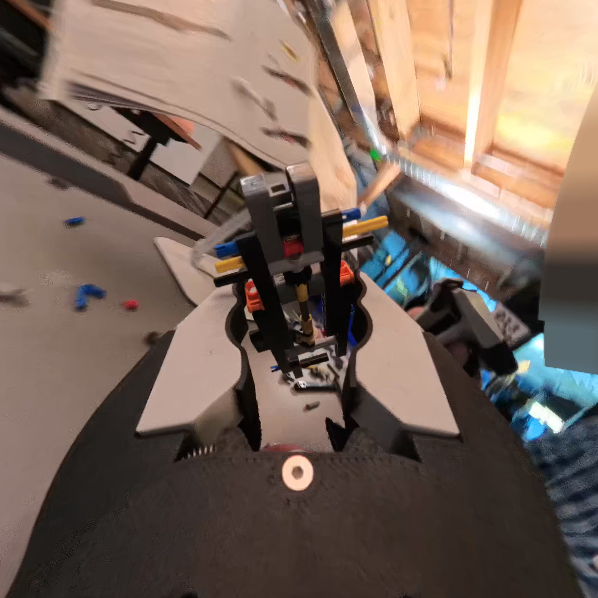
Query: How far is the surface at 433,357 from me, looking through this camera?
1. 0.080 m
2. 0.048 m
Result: 1.
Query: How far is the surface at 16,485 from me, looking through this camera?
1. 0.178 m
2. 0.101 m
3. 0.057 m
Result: 2.
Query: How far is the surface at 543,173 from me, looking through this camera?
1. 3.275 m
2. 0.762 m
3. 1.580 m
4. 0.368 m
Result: 1.
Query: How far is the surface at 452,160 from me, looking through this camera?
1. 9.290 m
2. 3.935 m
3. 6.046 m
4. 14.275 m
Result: 2.
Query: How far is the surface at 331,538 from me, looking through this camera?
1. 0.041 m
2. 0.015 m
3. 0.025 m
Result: 1.
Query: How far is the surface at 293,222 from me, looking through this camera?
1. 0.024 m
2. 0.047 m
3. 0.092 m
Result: 3.
